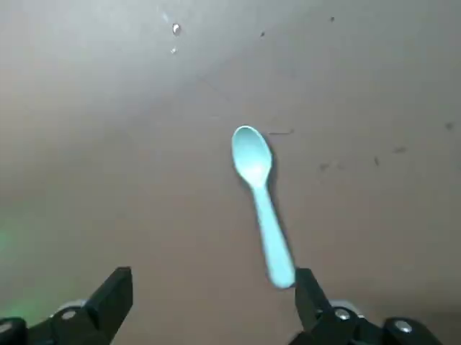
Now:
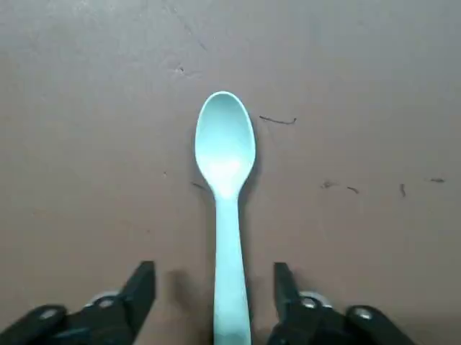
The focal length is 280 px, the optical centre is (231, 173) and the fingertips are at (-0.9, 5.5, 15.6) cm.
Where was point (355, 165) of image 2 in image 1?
[338, 150]
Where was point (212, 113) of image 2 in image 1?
[239, 141]
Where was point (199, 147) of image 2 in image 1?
[236, 161]
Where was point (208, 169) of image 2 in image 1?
[244, 172]
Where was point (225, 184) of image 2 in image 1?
[256, 180]
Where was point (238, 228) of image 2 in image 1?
[270, 208]
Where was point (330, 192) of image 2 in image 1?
[326, 171]
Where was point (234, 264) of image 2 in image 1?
[275, 230]
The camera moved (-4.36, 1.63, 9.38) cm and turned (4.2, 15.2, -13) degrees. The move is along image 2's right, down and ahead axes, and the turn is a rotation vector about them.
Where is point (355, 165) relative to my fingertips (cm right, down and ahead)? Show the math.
Match in image 1: (338, 150)
Lens distortion: small
With the camera's turn undone = (338, 150) rotated by (-4.2, -15.2, 13) degrees = (260, 186)
Shift in x = 260 - 355 = -95 px
Pixels from centre = 260 - 231 = 29 px
Depth = (focal length * move right - pixels from centre * move ahead) / shift = (280 * (-4.36) - 29 * 9.38) / (-95) = (-1220.8 - 272.02) / (-95) = -1492.82 / (-95) = 15.7 cm
Right of the camera = (x - centre x) * depth / focal length = (355 - 231) * 15.7 / 280 = 7.0 cm
Down from the camera = (y - centre y) * depth / focal length = (165 - 173) * 15.7 / 280 = -0.4 cm
From the fingertips = (right, down, depth) - fingertips = (7.0, -0.4, 15.7) - (-0.9, 5.5, 15.6) = (7.9, -5.9, 0.1) cm
Between the fingers? no
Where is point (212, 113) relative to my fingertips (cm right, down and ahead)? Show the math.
Match in image 1: (239, 141)
Lens distortion: small
With the camera's turn undone = (239, 141) rotated by (-4.2, -15.2, 13) degrees = (169, 155)
Shift in x = 169 - 212 = -43 px
Pixels from centre = 169 - 231 = -62 px
Depth = (focal length * move right - pixels from centre * move ahead) / shift = (280 * (-4.36) - (-62) * 9.38) / (-43) = (-1220.8 - (-581.56)) / (-43) = -639.24 / (-43) = 14.9 cm
Right of the camera = (x - centre x) * depth / focal length = (212 - 231) * 14.9 / 280 = -1.0 cm
Down from the camera = (y - centre y) * depth / focal length = (113 - 173) * 14.9 / 280 = -3.2 cm
From the fingertips = (right, down, depth) - fingertips = (-1.0, -3.2, 14.9) - (-0.9, 5.5, 15.6) = (-0.1, -8.7, -0.7) cm
Between the fingers? no
